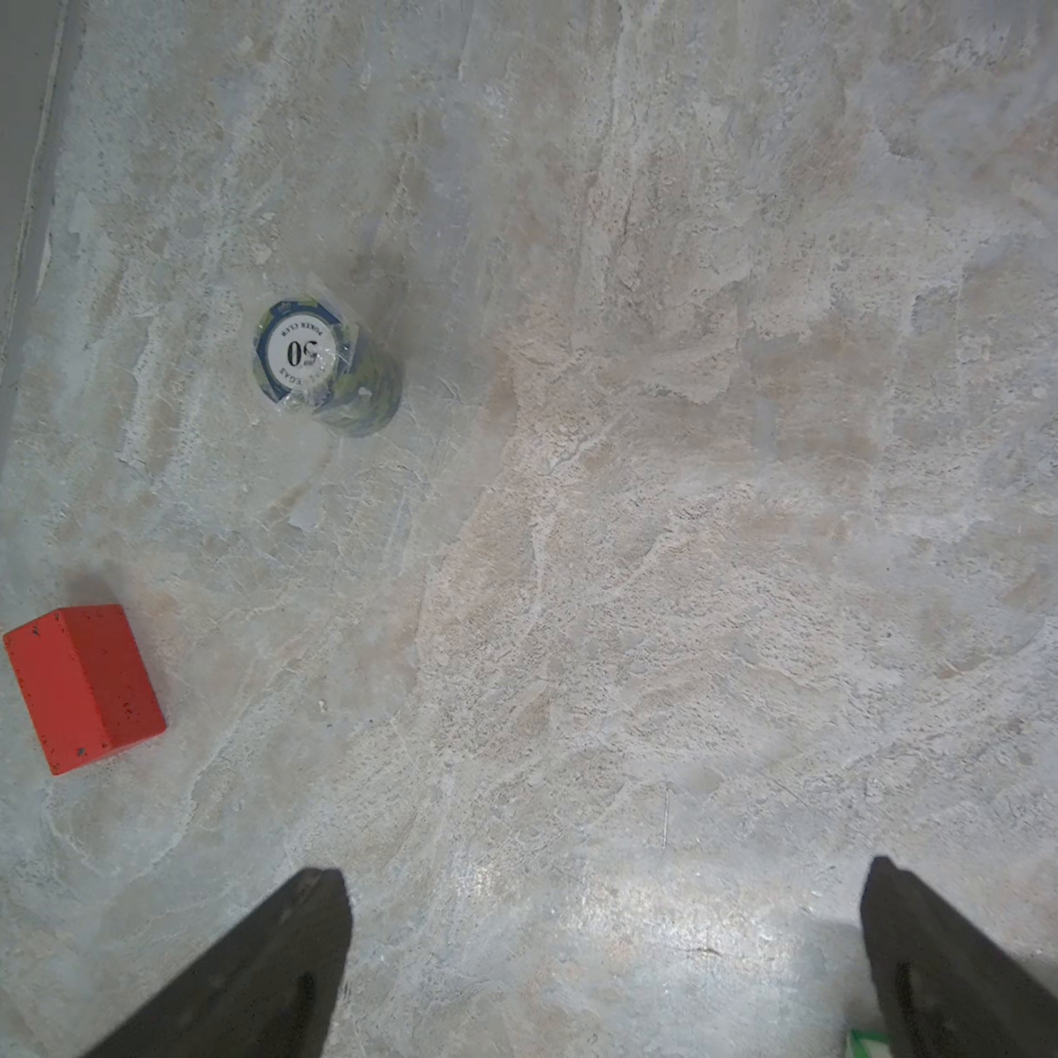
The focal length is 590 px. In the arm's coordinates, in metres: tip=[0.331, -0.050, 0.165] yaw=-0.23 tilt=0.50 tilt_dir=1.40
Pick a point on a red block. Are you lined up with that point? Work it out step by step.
Red block: pixel (82, 685)
Going straight down, the gripper lands at: (620, 694)
Gap right in the picture ≈ -0.212 m
Gap up in the picture ≈ 0.008 m
Picture right, in the arm's axes = (cos(yaw), sin(yaw)) = (cos(-0.23), sin(-0.23)) = (0.974, -0.228)
Picture up, in the arm's axes = (-sin(yaw), cos(yaw)) = (0.228, 0.974)
Move = gap right × picture right + gap up × picture up = -0.212 × (0.974, -0.228) + 0.008 × (0.228, 0.974) = (-0.205, 0.056) m
Goal = tip + move = (0.331, -0.050) + (-0.205, 0.056) = (0.126, 0.006) m
Length of the move = √((-0.205)² + 0.056²) = 0.213 m
Lined up (within 0.02 m)? 0.213 ≥ 0.02, so no
